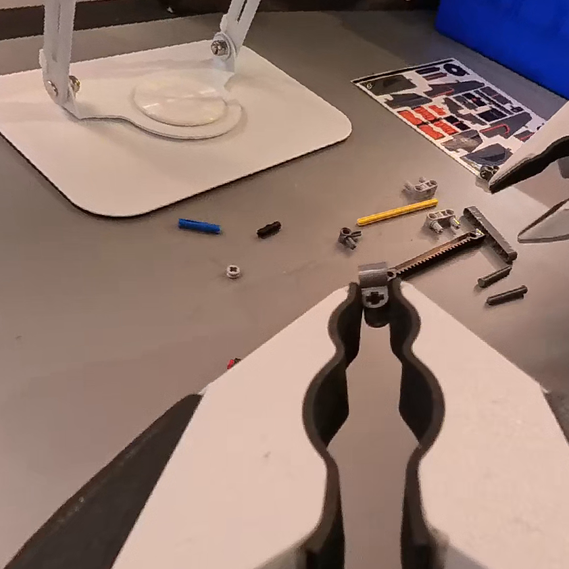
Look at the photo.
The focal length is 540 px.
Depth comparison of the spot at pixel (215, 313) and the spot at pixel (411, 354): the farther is the spot at pixel (215, 313).
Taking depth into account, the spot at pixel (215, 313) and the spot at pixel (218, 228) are 6.5 centimeters apart.
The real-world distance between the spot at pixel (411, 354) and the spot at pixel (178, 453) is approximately 4.6 centimeters.
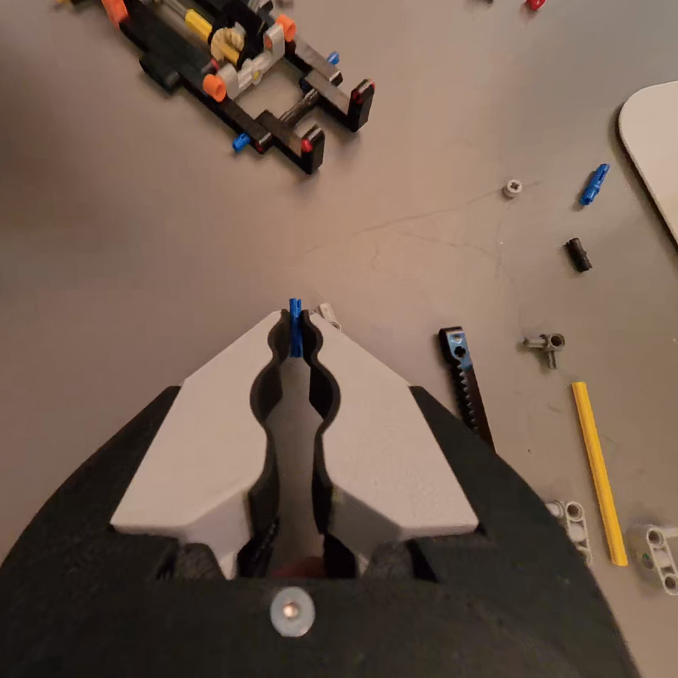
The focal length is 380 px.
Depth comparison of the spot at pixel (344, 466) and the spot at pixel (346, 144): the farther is the spot at pixel (346, 144).
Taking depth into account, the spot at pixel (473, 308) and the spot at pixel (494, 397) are 4.1 centimeters apart.
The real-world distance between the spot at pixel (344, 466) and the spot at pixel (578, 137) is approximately 22.7 centimeters.
